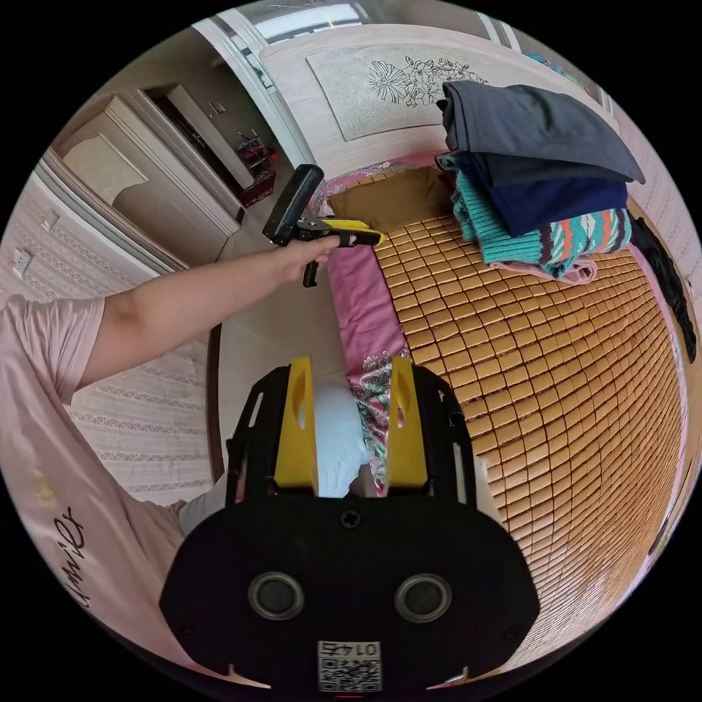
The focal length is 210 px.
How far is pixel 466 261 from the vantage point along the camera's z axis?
0.369 m

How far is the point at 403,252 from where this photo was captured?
422 millimetres

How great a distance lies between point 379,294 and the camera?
1.342 ft

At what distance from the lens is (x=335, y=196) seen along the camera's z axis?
56.8cm

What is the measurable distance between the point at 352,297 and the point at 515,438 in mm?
410

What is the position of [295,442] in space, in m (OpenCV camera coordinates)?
(-0.020, 0.032, 0.071)

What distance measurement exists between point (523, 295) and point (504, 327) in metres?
0.097

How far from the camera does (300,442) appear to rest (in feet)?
0.232

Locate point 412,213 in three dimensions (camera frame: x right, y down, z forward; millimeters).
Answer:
(167, -377, 451)

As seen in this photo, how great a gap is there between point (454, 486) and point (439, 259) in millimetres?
446

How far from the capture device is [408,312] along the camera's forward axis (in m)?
0.376

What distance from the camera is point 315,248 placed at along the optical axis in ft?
0.902

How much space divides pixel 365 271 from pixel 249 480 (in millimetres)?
449

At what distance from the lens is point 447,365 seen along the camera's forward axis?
32.6cm

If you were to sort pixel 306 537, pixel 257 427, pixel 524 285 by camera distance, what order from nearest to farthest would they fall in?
pixel 306 537, pixel 257 427, pixel 524 285

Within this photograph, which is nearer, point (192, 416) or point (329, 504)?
point (329, 504)

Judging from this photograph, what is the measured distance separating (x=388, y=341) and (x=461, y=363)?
5.40 inches

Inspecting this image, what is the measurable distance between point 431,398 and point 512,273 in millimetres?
436

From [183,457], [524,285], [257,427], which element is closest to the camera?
[257,427]

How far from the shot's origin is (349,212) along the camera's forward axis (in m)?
0.528

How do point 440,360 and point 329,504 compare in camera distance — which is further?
point 440,360

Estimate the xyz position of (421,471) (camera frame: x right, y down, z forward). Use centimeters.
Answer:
(2.4, 3.8, 6.0)

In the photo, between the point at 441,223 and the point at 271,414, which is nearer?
the point at 271,414
